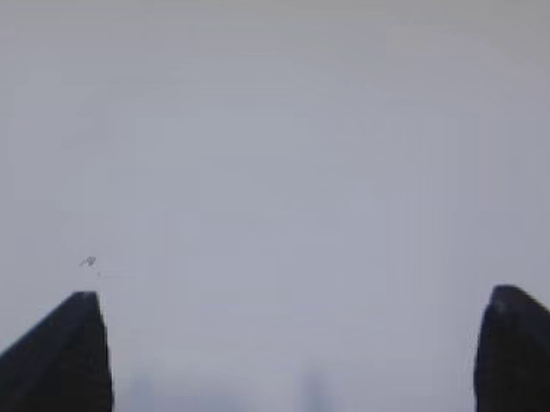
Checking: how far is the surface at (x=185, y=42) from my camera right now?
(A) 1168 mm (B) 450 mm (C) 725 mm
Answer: (B) 450 mm
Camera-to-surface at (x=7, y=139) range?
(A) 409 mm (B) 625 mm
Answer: (A) 409 mm
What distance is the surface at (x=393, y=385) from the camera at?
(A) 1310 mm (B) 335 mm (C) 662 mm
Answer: (B) 335 mm
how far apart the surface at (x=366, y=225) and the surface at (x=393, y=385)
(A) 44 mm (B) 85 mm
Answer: (B) 85 mm
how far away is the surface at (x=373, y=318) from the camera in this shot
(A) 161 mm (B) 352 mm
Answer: (B) 352 mm
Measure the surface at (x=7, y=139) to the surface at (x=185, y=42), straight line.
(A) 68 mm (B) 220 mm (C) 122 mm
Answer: (C) 122 mm
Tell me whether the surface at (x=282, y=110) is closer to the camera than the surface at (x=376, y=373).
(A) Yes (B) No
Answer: (B) No
